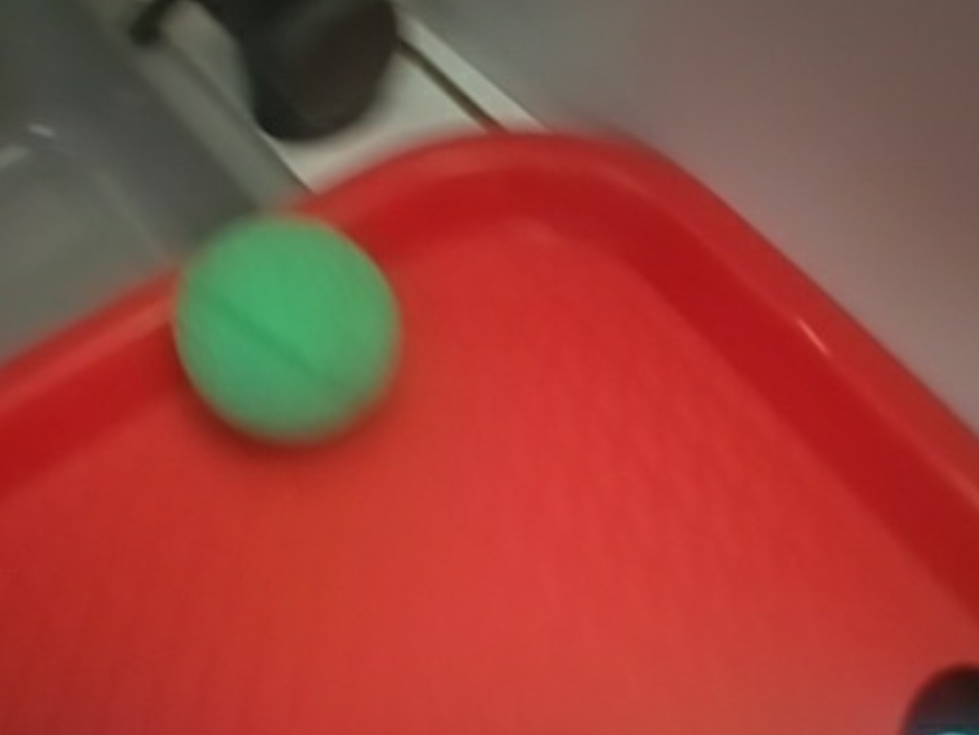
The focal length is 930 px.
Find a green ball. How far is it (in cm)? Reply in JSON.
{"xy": [284, 332], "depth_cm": 15.6}
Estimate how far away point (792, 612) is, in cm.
17.0
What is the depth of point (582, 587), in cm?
17.0
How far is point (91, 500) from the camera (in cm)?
17.3
